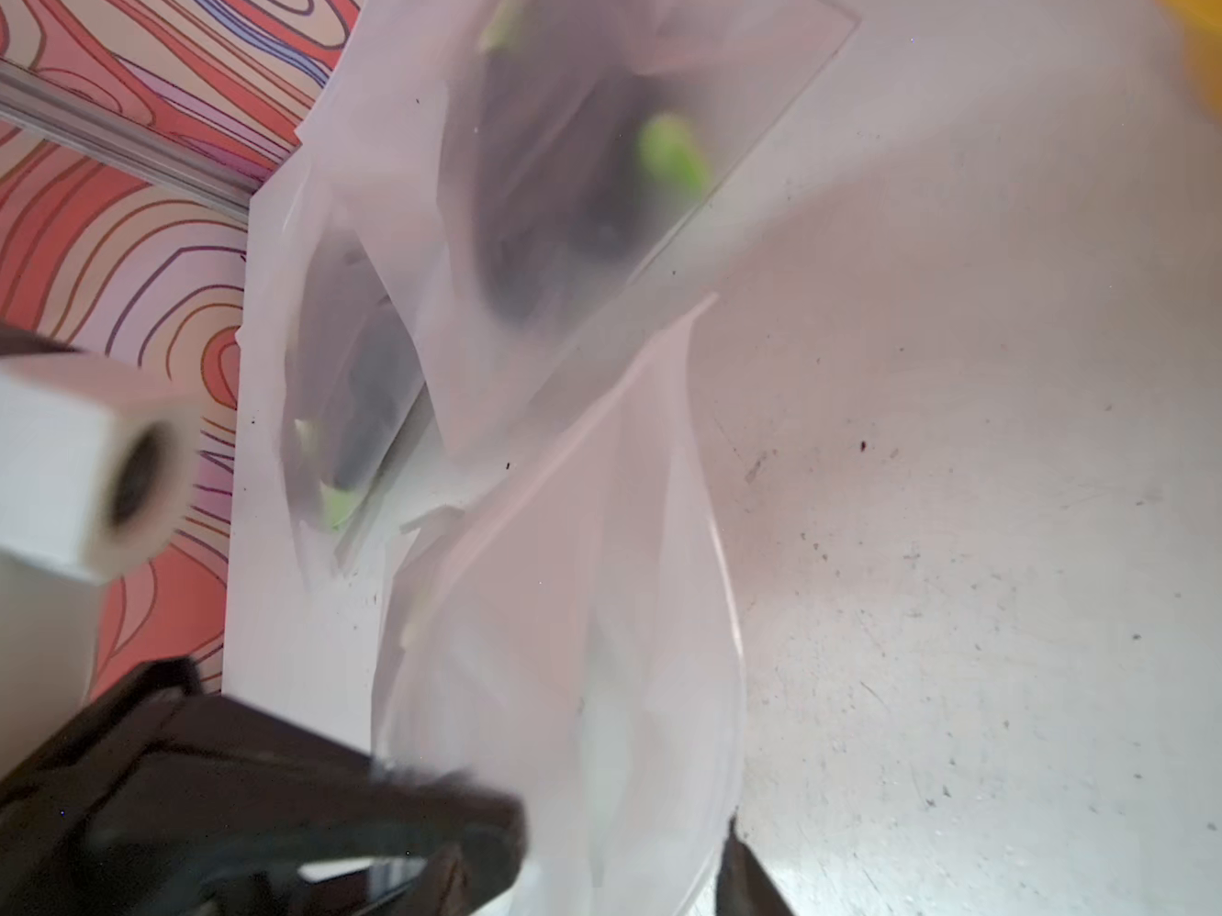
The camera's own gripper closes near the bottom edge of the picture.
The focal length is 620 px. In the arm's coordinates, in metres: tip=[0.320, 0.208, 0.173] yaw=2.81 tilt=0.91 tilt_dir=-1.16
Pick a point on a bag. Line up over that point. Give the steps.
Bag: pixel (531, 120)
Spot straight below the gripper: (899, 743)
Error right in the picture ≈ -0.129 m
Error up in the picture ≈ 0.256 m
Picture right, in the arm's axes = (cos(yaw), sin(yaw)) = (cos(2.81), sin(2.81)) = (-0.946, 0.326)
Picture up, in the arm's axes = (-sin(yaw), cos(yaw)) = (-0.326, -0.946)
Move = error right × picture right + error up × picture up = -0.129 × (-0.946, 0.326) + 0.256 × (-0.326, -0.946) = (0.039, -0.284) m
Goal = tip + move = (0.320, 0.208) + (0.039, -0.284) = (0.359, -0.076) m
Length of the move = √(0.039² + (-0.284)²) = 0.287 m
Lined up already (within 0.02 m)? 0.287 ≥ 0.02, so no
